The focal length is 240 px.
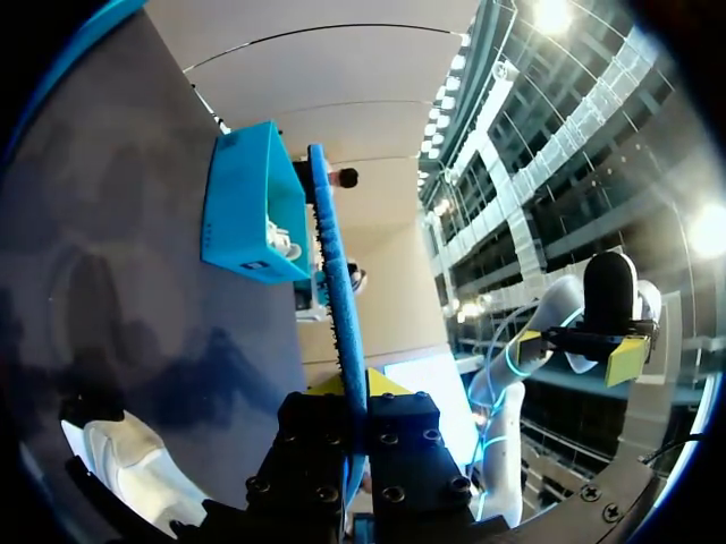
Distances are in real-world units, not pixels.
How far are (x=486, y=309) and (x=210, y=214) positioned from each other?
6.786 metres

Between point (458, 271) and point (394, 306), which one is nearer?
point (394, 306)

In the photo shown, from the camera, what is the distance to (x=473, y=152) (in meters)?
5.434

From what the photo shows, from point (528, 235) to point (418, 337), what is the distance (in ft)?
12.637

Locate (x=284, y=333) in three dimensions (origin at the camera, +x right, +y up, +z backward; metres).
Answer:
(-0.273, -0.200, -0.808)

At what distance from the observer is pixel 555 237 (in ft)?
12.674

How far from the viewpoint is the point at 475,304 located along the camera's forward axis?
640.3 centimetres

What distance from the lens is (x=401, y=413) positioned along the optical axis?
0.065 metres

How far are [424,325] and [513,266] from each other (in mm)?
4221

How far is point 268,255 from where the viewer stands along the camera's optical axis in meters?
0.423

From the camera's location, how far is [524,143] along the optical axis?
3.973 meters

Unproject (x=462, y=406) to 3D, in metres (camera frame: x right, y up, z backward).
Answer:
(0.831, -1.056, -1.643)

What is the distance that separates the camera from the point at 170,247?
28.3cm

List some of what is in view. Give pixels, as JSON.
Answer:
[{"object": "insole", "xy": [335, 261]}]

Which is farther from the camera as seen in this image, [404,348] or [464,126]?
[464,126]

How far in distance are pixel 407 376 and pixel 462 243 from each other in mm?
5608

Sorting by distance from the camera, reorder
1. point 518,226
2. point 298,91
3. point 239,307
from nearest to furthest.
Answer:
point 239,307 → point 298,91 → point 518,226

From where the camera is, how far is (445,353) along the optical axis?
2267 millimetres
